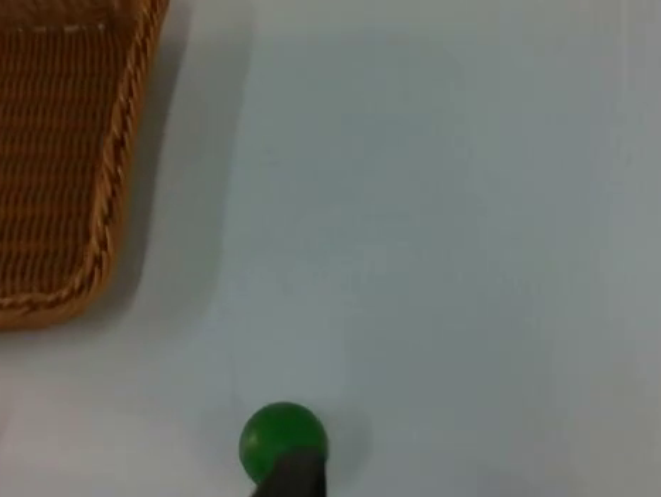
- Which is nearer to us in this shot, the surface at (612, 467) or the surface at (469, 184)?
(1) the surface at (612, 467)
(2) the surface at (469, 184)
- 1
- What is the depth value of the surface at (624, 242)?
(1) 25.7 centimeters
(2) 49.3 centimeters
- 2
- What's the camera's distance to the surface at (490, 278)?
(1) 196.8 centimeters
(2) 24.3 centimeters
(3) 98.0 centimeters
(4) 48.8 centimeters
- 4
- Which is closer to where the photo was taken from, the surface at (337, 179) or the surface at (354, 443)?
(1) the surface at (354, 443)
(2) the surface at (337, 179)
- 1
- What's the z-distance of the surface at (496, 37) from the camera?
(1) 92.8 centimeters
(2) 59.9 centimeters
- 2
